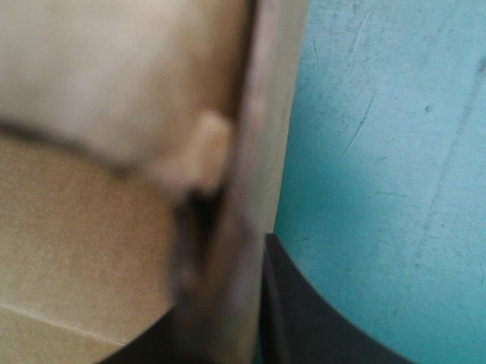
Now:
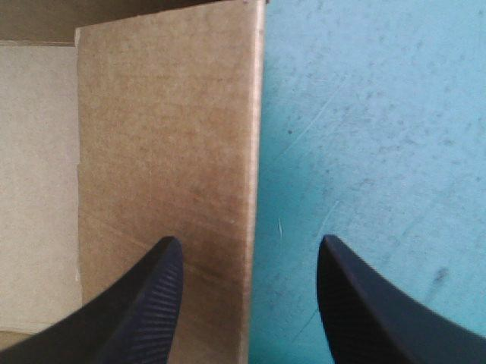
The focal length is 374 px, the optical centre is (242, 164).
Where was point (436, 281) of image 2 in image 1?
[480, 72]
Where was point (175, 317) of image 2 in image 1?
on the gripper
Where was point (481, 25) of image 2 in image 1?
out of view
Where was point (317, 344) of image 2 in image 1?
[367, 155]
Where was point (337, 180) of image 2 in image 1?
out of view
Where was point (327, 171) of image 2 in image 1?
out of view
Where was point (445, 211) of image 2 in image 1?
[476, 0]
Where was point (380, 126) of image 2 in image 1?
out of view
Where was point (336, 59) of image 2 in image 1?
out of view
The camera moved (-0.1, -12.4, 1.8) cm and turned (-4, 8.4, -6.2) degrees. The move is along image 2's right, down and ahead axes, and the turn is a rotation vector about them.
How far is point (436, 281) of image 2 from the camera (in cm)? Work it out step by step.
Same point in image 1: (480, 72)
Lens distortion: small
Corrected for the turn = (480, 72) rotated by (4, -8.4, 6.2) degrees = (421, 74)
Parallax in y = 74 - 281 = -207 px
Pixels from centre = 74 - 164 = -90 px
Depth = (focal length * move down - pixels from centre * move ahead) / parallax = (374 * (-12.4) - (-90) * 1.8) / (-207) = (-4637.6 - (-162)) / (-207) = -4475.6 / (-207) = 21.6 cm
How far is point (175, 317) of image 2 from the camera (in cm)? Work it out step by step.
Same point in image 1: it moves with the camera, so can't triangulate
Depth by eye ≈ 11.1 cm
